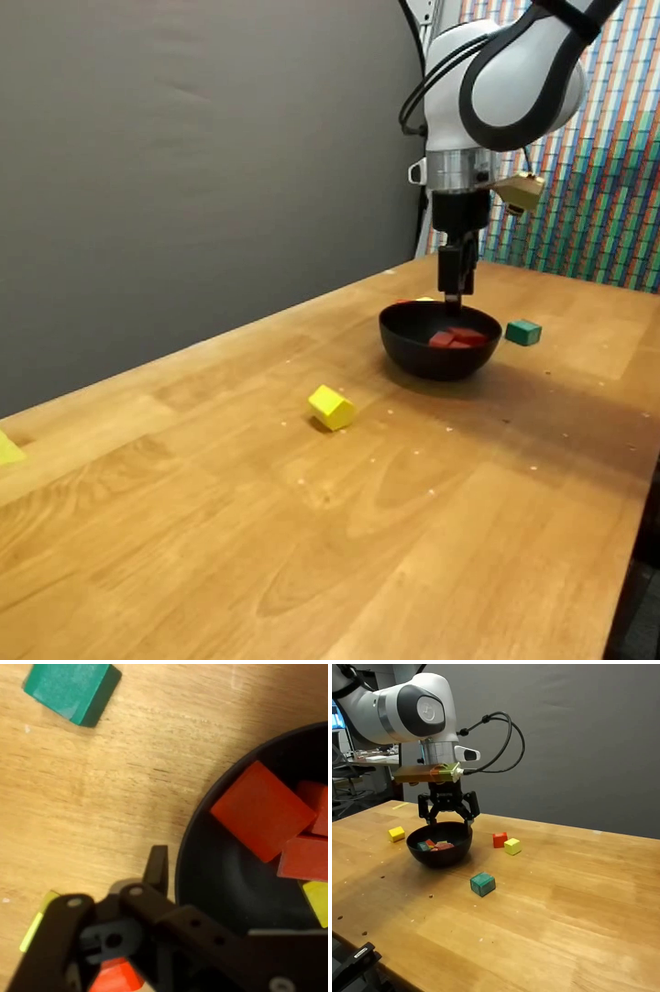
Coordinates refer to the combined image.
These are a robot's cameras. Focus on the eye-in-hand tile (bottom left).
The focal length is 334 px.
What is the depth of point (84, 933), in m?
0.096
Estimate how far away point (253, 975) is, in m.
0.070
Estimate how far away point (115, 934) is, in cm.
11.3
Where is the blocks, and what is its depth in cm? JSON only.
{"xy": [312, 859], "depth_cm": 19.6}
